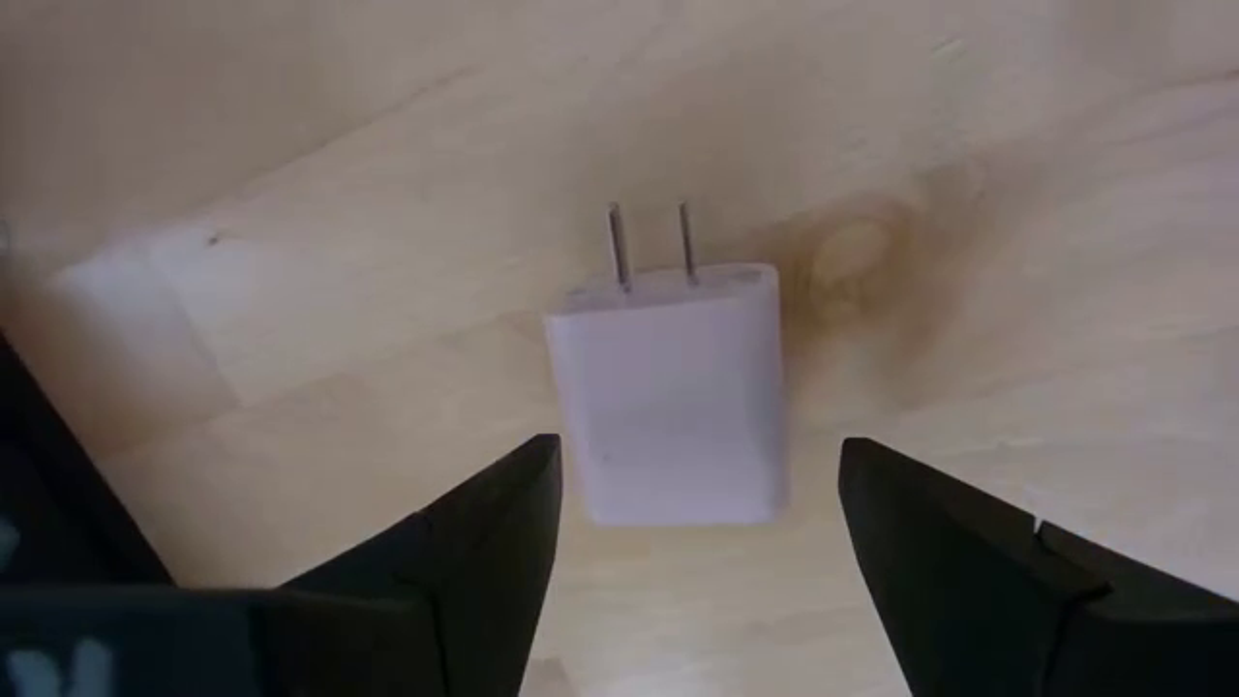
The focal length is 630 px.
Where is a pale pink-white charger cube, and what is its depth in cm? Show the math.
Pixel: (674, 397)
Endpoints: (552, 367), (782, 361)
Size in pixels = √((782 - 552)² + (367 - 361)²) = 230 px
Real size ≈ 4.0 cm
Depth = focal length · real size / size in pixels = 630 · 4.0 / 230 = 11.0 cm
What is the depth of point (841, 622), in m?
0.149
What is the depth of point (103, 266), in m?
0.143
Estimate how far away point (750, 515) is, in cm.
11.4
